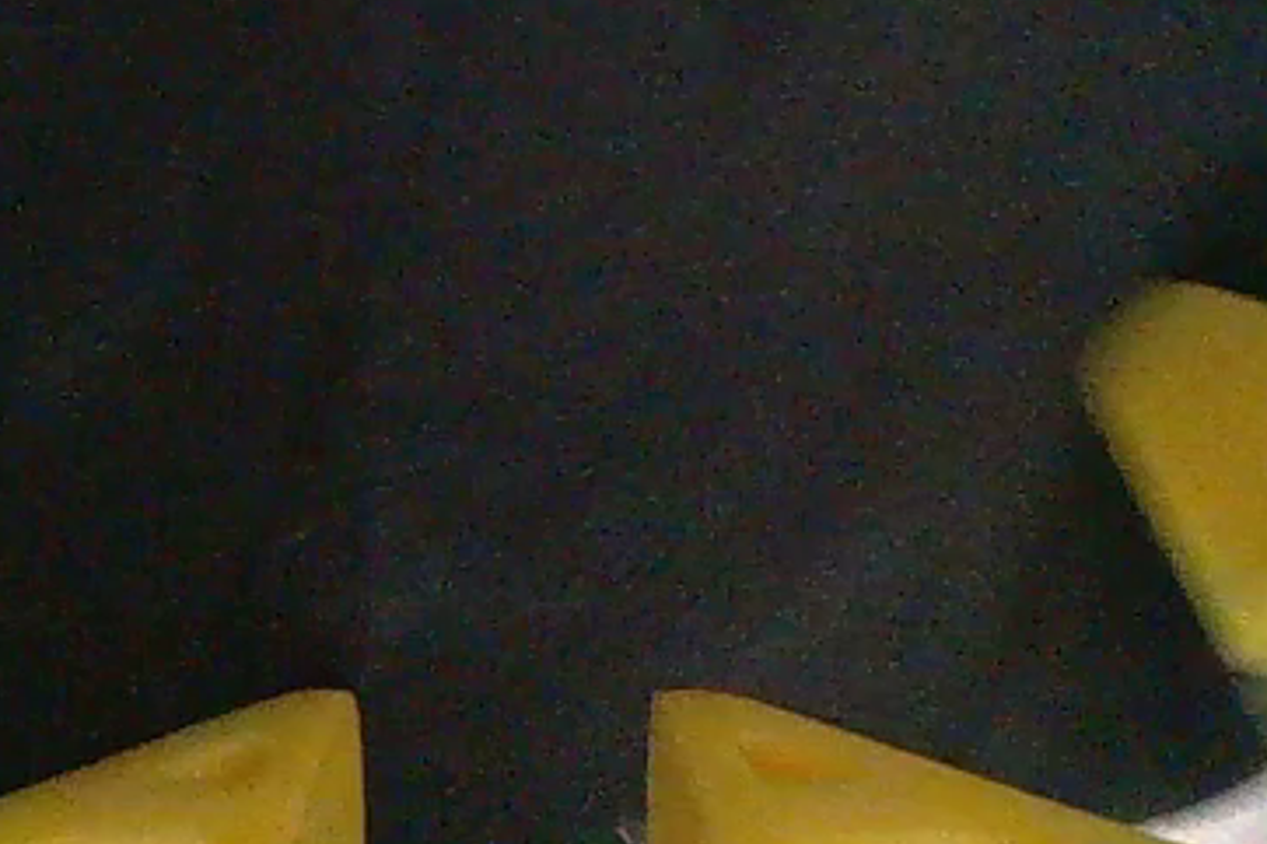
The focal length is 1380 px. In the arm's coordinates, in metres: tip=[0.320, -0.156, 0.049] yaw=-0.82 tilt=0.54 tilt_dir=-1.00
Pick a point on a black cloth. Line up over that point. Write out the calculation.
Black cloth: at (393, 47)
Spot straight below the gripper: (352, 548)
Error right in the picture ≈ 0.006 m
Error up in the picture ≈ 0.041 m
Picture right, in the arm's axes = (cos(yaw), sin(yaw)) = (cos(-0.82), sin(-0.82)) = (0.682, -0.731)
Picture up, in the arm's axes = (-sin(yaw), cos(yaw)) = (0.731, 0.682)
Move = error right · picture right + error up · picture up = 0.006 · (0.682, -0.731) + 0.041 · (0.731, 0.682) = (0.034, 0.024) m
New position = tip + move = (0.320, -0.156) + (0.034, 0.024) = (0.354, -0.132) m
Length of the move = √(0.034² + 0.024²) = 0.042 m
Already lined up (within 0.02 m)? 0.042 ≥ 0.02, so no
